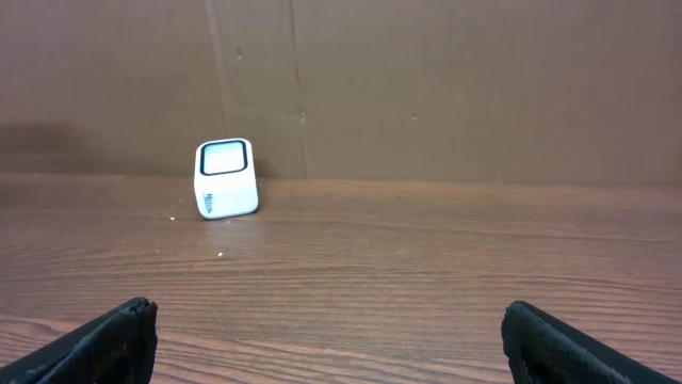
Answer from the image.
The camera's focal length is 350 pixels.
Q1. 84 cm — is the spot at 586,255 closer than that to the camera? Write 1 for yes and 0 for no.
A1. 1

